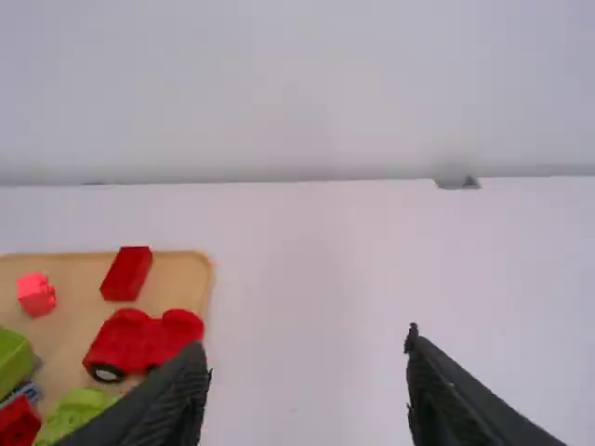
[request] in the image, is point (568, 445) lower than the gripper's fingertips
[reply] yes
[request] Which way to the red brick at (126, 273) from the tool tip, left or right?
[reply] left
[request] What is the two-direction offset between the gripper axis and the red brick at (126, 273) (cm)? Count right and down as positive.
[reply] [-19, 14]
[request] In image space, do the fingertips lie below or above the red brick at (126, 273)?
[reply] below
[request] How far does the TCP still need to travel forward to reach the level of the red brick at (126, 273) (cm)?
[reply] 25
